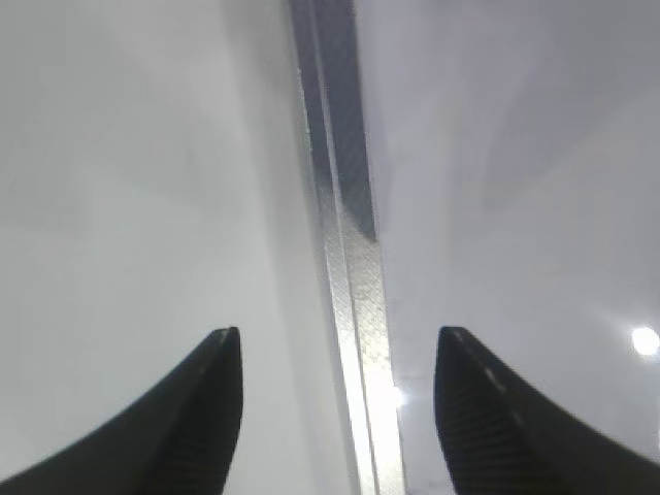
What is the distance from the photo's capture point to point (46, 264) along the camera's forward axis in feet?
0.505

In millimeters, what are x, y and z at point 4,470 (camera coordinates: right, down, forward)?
(-112, 83, 175)

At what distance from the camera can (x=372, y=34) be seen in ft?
0.468

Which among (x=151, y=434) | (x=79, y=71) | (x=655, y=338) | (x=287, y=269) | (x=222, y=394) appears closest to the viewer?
(x=151, y=434)

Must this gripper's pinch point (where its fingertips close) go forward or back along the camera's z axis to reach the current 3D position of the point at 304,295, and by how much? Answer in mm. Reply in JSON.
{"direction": "forward", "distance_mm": 49}

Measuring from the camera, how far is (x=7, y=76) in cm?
13.6

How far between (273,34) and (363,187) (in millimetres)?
51

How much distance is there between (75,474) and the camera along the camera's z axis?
0.064 m

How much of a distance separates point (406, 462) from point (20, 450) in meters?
0.137

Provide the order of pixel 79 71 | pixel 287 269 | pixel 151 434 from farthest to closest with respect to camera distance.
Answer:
pixel 287 269 > pixel 79 71 > pixel 151 434

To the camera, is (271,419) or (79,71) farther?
(271,419)

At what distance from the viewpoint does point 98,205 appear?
0.150 m

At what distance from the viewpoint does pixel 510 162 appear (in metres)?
0.161

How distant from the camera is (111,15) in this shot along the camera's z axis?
134 mm

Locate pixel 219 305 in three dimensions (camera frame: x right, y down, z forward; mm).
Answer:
(-36, 25, 166)

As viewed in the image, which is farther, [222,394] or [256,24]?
[256,24]

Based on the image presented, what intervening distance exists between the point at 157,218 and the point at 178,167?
17 millimetres

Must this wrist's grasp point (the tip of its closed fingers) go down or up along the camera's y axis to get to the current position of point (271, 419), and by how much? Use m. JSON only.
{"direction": "down", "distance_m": 0.036}

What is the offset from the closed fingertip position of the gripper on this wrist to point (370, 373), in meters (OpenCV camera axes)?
(0.012, 0.020, 0.061)

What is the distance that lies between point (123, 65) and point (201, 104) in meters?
0.022

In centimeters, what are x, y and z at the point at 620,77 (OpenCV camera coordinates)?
(8.9, -4.7, 15.7)

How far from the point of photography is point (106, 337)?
0.540 feet

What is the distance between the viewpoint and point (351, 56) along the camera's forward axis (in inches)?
5.67

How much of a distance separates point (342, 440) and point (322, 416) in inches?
0.57

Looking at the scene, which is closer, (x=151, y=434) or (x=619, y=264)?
(x=151, y=434)

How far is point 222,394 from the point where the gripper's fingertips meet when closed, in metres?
0.031

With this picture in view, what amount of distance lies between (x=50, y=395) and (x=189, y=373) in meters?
0.104
